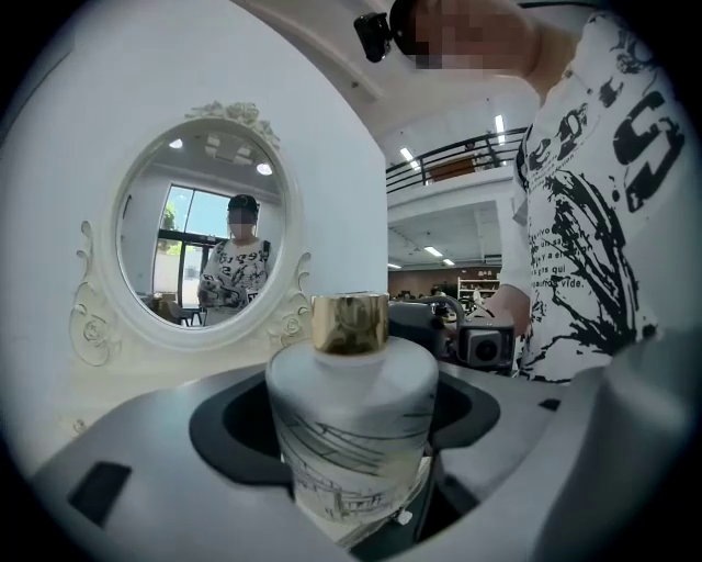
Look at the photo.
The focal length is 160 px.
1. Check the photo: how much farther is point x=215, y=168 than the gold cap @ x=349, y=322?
About 26.6 cm
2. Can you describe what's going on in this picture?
A wide, fisheye view shows a pale bottle with a shiny gold top held close to the camera, in front of a white wall with an ornate oval mirror. A person in a white shirt with black lettering and brushstroke-like prints stands on the right and also appears in the mirror. Behind them is a bright indoor space with an upper level, a dark railing and ceiling lights.
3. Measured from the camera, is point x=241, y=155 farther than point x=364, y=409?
Yes
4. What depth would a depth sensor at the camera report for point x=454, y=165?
About 250.8 cm
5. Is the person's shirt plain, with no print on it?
No, it has black lettering and designs on it.
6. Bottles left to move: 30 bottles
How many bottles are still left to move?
30 bottles
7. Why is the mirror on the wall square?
The mirror isn't square; it's oval.
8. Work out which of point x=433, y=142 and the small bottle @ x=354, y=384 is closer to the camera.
The small bottle @ x=354, y=384
